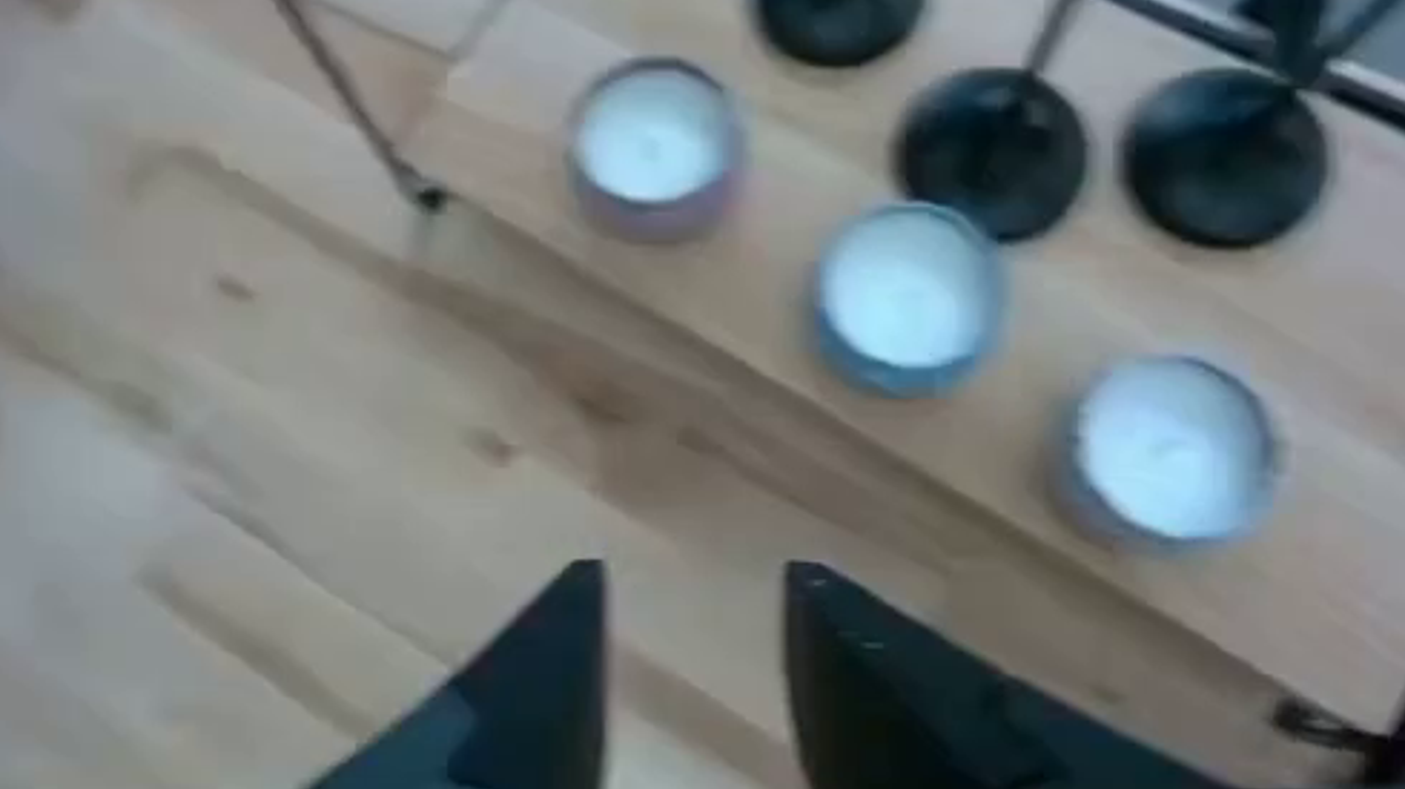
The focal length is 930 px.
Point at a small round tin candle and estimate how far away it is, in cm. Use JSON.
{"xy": [660, 136], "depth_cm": 34.0}
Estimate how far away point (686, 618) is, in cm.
36.2
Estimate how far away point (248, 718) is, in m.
0.372
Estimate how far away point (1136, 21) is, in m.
0.353
